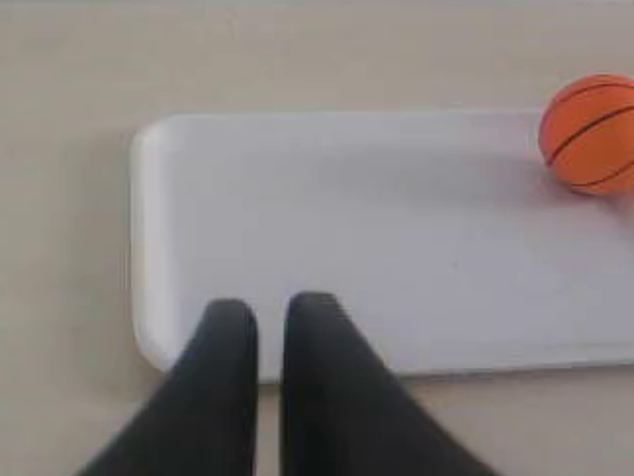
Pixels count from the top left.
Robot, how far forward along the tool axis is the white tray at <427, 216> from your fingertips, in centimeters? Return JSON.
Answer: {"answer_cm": 32.6}
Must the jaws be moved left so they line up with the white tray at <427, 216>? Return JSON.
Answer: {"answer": false}
